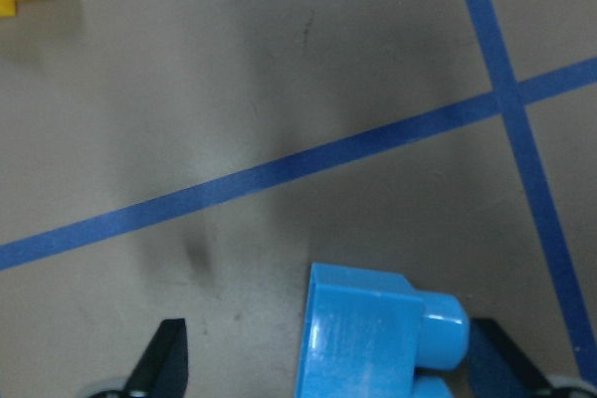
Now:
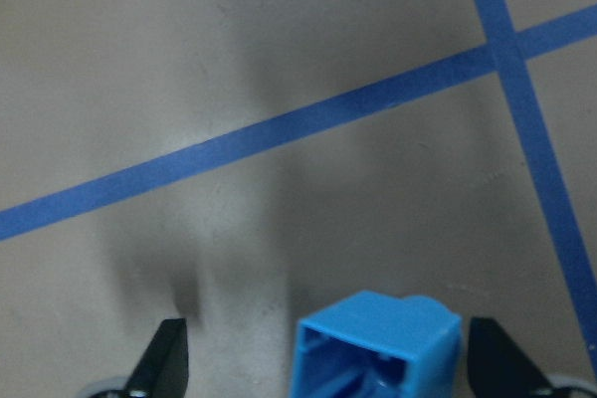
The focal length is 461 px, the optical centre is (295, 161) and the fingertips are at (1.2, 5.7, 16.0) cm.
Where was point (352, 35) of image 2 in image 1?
[380, 81]
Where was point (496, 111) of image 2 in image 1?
[499, 147]
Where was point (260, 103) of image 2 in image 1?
[299, 137]
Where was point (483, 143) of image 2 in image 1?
[488, 174]
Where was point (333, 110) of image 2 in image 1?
[363, 144]
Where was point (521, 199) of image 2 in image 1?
[519, 221]
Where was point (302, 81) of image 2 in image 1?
[336, 118]
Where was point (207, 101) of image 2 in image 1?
[254, 135]
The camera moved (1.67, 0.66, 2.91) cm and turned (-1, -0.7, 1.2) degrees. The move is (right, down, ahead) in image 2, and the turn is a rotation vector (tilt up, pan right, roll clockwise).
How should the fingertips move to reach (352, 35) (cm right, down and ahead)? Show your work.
In image 1: (380, 81)
Lens distortion: small
Corrected for the turn = (380, 81) rotated by (1, 0.7, -1.2) degrees = (384, 71)
Shift in y = 71 − 35 = 36 px
Pixels from centre = 71 − 161 = -90 px
Depth = (focal length × move down − pixels from centre × move ahead) / shift = (461 × 0.66 − (-90) × 2.91) / 36 = (304.26 − (-261.9)) / 36 = 566.16 / 36 = 15.7 cm
Right of the camera = (x − centre x) × depth / focal length = (352 − 295) × 15.7 / 461 = 1.9 cm
Down from the camera = (y − centre y) × depth / focal length = (35 − 161) × 15.7 / 461 = -4.3 cm
Offset = (right, down, depth) − fingertips = (1.9, -4.3, 15.7) − (1.2, 5.7, 16.0) = (0.7, -10.0, -0.3) cm
Between the fingers? no
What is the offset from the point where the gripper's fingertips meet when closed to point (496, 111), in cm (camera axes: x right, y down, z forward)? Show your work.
In image 1: (499, 147)
Lens distortion: small
Corrected for the turn = (499, 147) rotated by (1, 0.7, -1.2) degrees = (506, 134)
Shift in y = 134 − 111 = 23 px
Pixels from centre = 134 − 161 = -27 px
Depth = (focal length × move down − pixels from centre × move ahead) / shift = (461 × 0.66 − (-27) × 2.91) / 23 = (304.26 − (-78.57)) / 23 = 382.83 / 23 = 16.6 cm
Right of the camera = (x − centre x) × depth / focal length = (496 − 295) × 16.6 / 461 = 7.2 cm
Down from the camera = (y − centre y) × depth / focal length = (111 − 161) × 16.6 / 461 = -1.8 cm
Offset = (right, down, depth) − fingertips = (7.2, -1.8, 16.6) − (1.2, 5.7, 16.0) = (6.0, -7.5, 0.6) cm
Between the fingers? no
